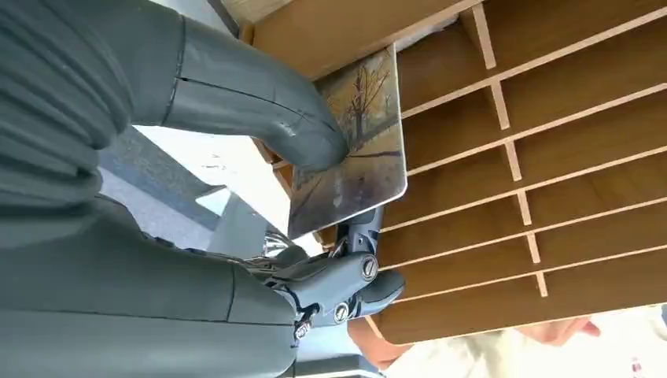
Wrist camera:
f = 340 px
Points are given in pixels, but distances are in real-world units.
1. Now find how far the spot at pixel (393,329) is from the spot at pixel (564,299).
Roughly 10.8 cm
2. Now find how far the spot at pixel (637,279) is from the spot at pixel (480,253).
Roughly 8.3 cm
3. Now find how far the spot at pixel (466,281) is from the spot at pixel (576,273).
Roughly 6.7 cm
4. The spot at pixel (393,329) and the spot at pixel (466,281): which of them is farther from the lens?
The spot at pixel (393,329)
